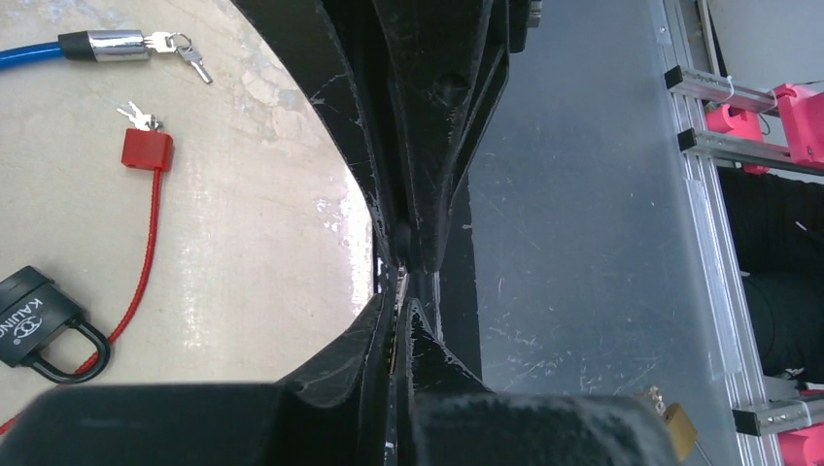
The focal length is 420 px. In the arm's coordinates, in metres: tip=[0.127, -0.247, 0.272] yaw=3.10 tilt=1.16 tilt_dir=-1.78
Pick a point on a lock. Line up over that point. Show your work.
Lock: pixel (38, 311)
Where the gripper would land: (304, 337)
Gap right in the picture ~ -0.189 m
Gap up in the picture ~ 0.013 m
Picture right, in the arm's axes = (cos(yaw), sin(yaw)) = (cos(3.10), sin(3.10)) = (-0.999, 0.042)
Picture up, in the arm's axes = (-sin(yaw), cos(yaw)) = (-0.042, -0.999)
Move = gap right * picture right + gap up * picture up = -0.189 * (-0.999, 0.042) + 0.013 * (-0.042, -0.999) = (0.188, -0.021) m
Target = tip + move = (0.127, -0.247) + (0.188, -0.021) = (0.315, -0.268) m
Distance to move = sqrt(0.188**2 + (-0.021)**2) = 0.189 m
Lined up to begin with (within 0.02 m)? 0.189 >= 0.02, so no
